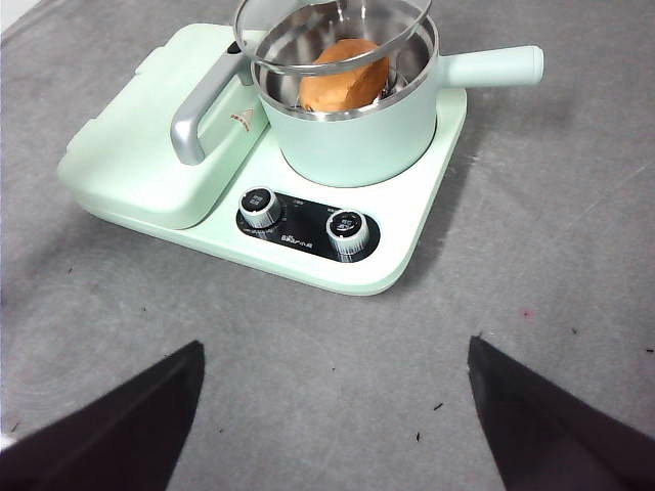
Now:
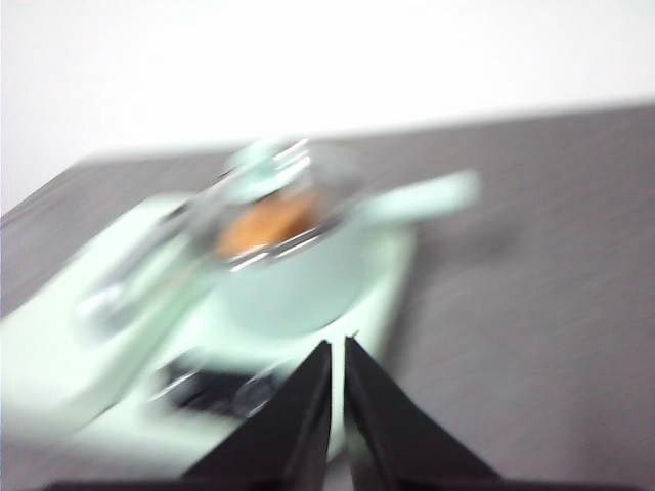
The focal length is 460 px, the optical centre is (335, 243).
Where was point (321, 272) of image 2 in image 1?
[387, 133]
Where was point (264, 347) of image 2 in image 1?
[323, 193]
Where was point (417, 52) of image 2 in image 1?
out of view
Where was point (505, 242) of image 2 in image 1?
[552, 116]
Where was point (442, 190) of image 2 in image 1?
[515, 62]
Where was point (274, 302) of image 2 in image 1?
[340, 155]
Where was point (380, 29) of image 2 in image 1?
out of view
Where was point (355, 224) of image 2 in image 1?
[425, 89]
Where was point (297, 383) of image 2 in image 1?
on the gripper
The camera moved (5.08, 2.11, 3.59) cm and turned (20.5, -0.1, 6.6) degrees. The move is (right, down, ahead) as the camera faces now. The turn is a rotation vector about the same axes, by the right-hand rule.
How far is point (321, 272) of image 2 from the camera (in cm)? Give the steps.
Match in image 1: (387, 133)
Lens distortion: small
Corrected for the turn = (387, 133) rotated by (-20.5, 0.1, -6.6) degrees = (383, 294)
Disparity in x = 383 - 321 = 62 px
Pixels from centre = 383 - 335 = 48 px
Depth = (focal length * move right - pixels from centre * move ahead) / disparity = (460 * 5.08 - 48 * 3.59) / 62 = (2336.8 - 172.32) / 62 = 2164.48 / 62 = 34.9 cm
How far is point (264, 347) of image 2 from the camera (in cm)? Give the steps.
Match in image 1: (323, 193)
Lens distortion: small
Corrected for the turn = (323, 193) rotated by (-20.5, 0.1, -6.6) degrees = (327, 362)
Disparity in x = 327 - 264 = 63 px
Pixels from centre = 327 - 335 = -8 px
Depth = (focal length * move right - pixels from centre * move ahead) / disparity = (460 * 5.08 - (-8) * 3.59) / 63 = (2336.8 - (-28.72)) / 63 = 2365.52 / 63 = 37.5 cm
